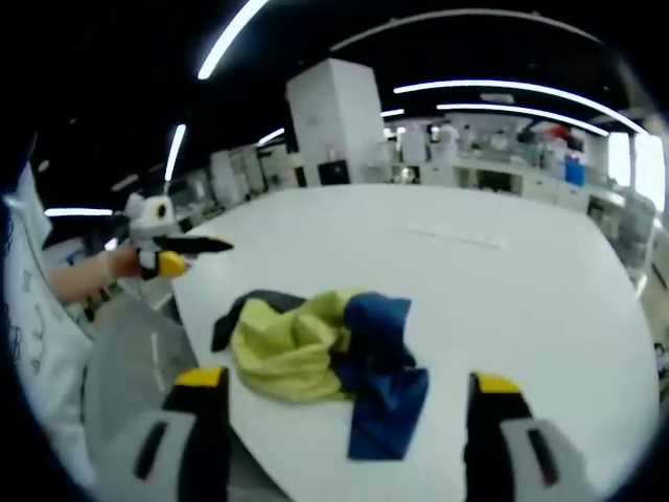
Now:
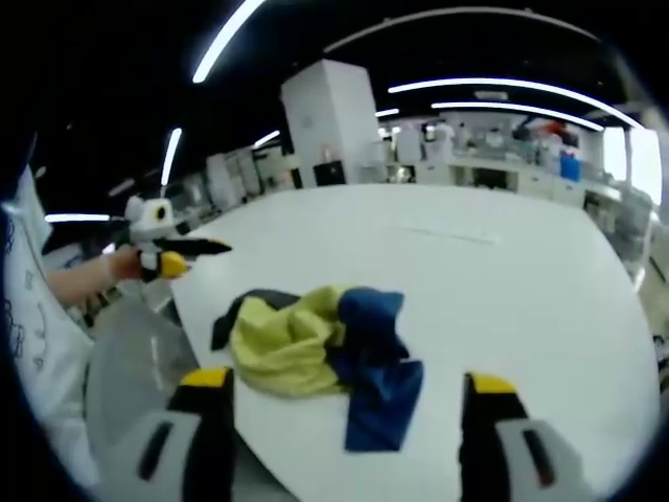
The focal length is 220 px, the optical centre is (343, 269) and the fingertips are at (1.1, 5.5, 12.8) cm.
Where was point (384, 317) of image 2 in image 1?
[390, 324]
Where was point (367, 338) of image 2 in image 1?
[373, 344]
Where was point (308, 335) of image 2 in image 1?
[312, 340]
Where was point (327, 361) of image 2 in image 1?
[331, 367]
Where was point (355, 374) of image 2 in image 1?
[360, 381]
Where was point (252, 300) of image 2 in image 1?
[254, 302]
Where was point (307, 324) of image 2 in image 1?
[311, 329]
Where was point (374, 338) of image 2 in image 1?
[380, 344]
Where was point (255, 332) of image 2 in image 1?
[257, 335]
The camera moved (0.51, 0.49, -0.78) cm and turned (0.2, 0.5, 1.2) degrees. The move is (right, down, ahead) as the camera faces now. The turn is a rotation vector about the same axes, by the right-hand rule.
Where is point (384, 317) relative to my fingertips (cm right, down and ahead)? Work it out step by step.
Match in image 1: (390, 324)
Lens distortion: small
Without the rotation = (390, 324) rotated by (-0.2, -0.5, -1.2) degrees = (389, 324)
Parallax in y = 324 − 317 = 7 px, too small to triangulate
Estimated depth ≈ 19.3 cm
Right of the camera ≈ 3.6 cm
Down from the camera ≈ 4.4 cm
From the fingertips = (right, down, depth) − fingertips = (3.6, 4.4, 19.3) − (1.1, 5.5, 12.8) = (2.5, -1.1, 6.5) cm
Would the fingertips close on that exact spot? no
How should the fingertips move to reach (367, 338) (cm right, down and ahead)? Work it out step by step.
Match in image 1: (373, 344)
Lens distortion: small
Without the rotation = (373, 344) rotated by (-0.2, -0.5, -1.2) degrees = (373, 344)
Parallax in x = 373 − 367 = 6 px, too small to triangulate
Estimated depth ≈ 21.2 cm
Right of the camera ≈ 2.4 cm
Down from the camera ≈ 6.9 cm
From the fingertips = (right, down, depth) − fingertips = (2.4, 6.9, 21.2) − (1.1, 5.5, 12.8) = (1.3, 1.4, 8.4) cm
Would the fingertips close on that exact spot? no
